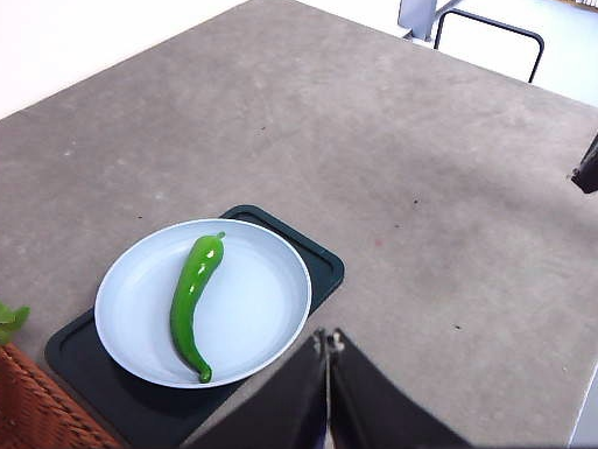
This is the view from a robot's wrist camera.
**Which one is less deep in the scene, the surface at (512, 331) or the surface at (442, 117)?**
the surface at (512, 331)

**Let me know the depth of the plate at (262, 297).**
about 0.542 meters

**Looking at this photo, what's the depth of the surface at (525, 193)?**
about 0.674 meters

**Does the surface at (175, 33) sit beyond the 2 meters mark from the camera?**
no

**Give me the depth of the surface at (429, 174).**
about 0.696 meters

